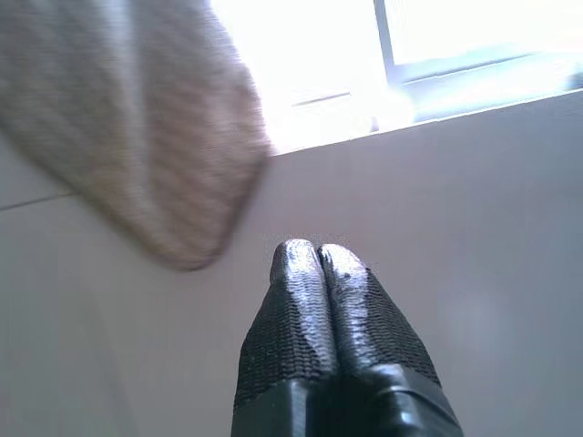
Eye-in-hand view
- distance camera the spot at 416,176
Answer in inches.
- 9.8 in
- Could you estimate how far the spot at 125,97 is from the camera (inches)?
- 9.9 in
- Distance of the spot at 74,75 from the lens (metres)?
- 0.244 m
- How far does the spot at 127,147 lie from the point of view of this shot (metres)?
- 0.251 m
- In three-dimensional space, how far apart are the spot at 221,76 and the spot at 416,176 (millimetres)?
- 154 mm
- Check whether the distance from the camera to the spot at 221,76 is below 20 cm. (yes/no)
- no
